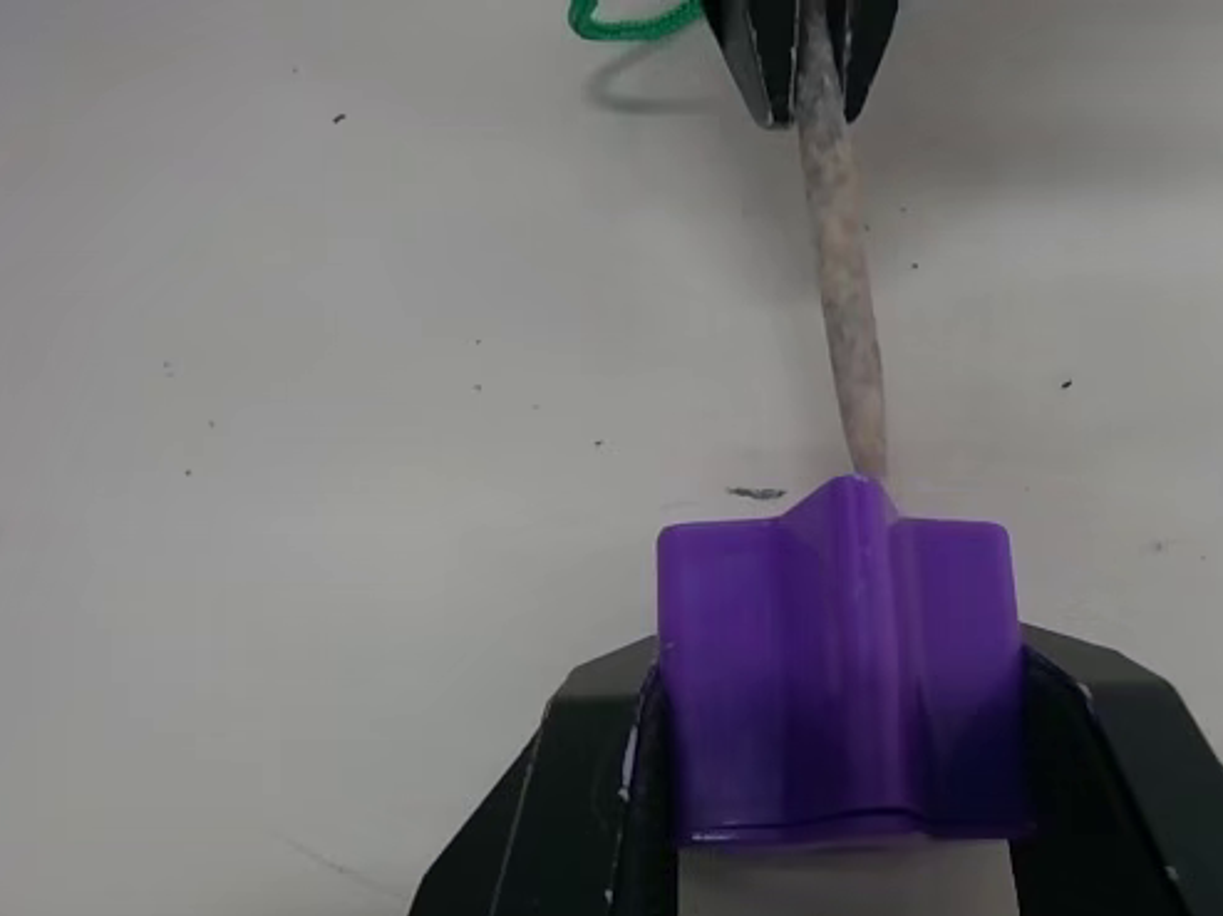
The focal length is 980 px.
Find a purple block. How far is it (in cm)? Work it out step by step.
Location: (842, 664)
Endpoints: (833, 480), (849, 840)
Size in the image = sqrt((849 - 833)^2 + (840 - 480)^2) = 360 px
Actual size ≈ 2.9 cm
Depth = focal length * actual size / size in the image = 980 * 2.9 / 360 = 7.9 cm
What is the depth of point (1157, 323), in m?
0.117
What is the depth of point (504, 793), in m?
0.069
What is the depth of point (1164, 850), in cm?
6.1
